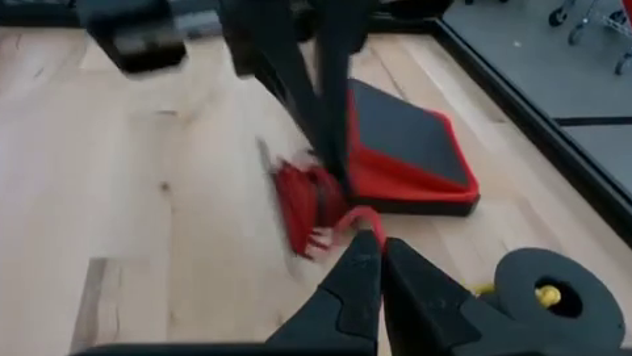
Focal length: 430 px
- Report the depth value at the spot at (559,100).
- ~206.7 cm
- Out of the spot at (503,24) and the spot at (200,225), which one is the farther away?
- the spot at (503,24)
- How far is the spot at (210,88) away from the spot at (90,29)?
- ~21.9 cm
- Depth-wise, the spot at (210,88) or the spot at (183,28): which comes first?
- the spot at (183,28)
